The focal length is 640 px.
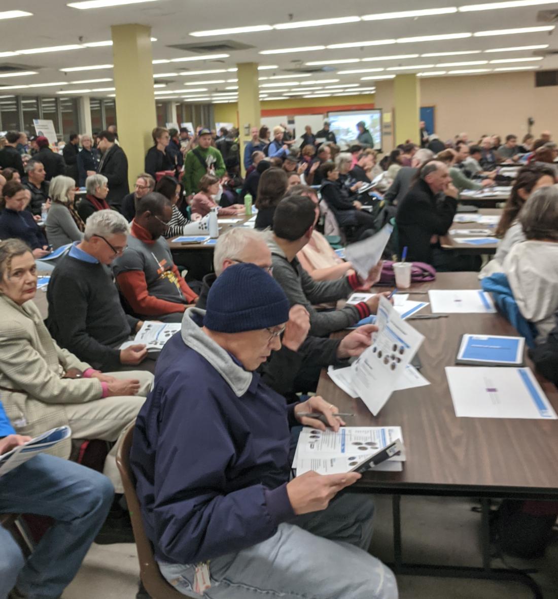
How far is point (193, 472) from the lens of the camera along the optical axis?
4.09 feet

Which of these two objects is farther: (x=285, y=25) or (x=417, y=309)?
(x=285, y=25)

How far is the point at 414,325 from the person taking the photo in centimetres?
266

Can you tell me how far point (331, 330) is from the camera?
266 cm

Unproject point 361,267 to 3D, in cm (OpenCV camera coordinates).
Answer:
(38, -15, 294)

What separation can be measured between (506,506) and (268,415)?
1.13 m

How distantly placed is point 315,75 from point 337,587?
1765 cm

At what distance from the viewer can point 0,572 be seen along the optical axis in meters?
1.66

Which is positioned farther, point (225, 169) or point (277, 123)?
point (277, 123)

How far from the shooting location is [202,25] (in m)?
9.35

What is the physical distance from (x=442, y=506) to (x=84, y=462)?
1.41 metres

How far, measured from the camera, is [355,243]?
3.05 meters

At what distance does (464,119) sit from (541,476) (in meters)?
21.5

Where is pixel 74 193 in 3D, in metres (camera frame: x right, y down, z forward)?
(-1.79, -0.93, 5.62)

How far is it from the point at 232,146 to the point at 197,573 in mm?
11658

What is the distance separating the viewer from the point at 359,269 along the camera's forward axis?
116 inches

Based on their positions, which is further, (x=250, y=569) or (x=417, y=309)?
(x=417, y=309)

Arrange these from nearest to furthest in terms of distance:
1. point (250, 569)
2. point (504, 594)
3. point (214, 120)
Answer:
point (250, 569) → point (504, 594) → point (214, 120)

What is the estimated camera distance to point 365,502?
1854mm

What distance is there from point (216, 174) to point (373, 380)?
303 inches

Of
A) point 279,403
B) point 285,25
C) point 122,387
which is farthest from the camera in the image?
point 285,25

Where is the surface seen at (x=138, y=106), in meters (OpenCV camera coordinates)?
(-2.05, -2.81, 9.40)

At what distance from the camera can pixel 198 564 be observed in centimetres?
134
